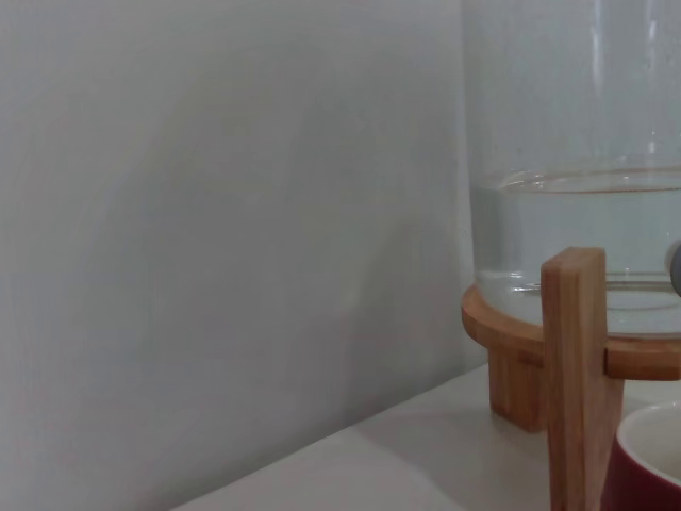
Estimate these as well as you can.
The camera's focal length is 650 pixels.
Of the two, the jar near x=580, y=160 and the stand near x=580, y=378, the one nearest the camera is the stand.
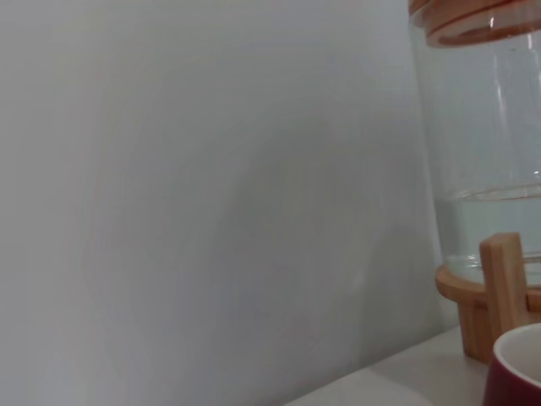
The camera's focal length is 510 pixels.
Of the two, the point at x=455, y=39 and the point at x=266, y=178, the one nearest the camera is the point at x=455, y=39.
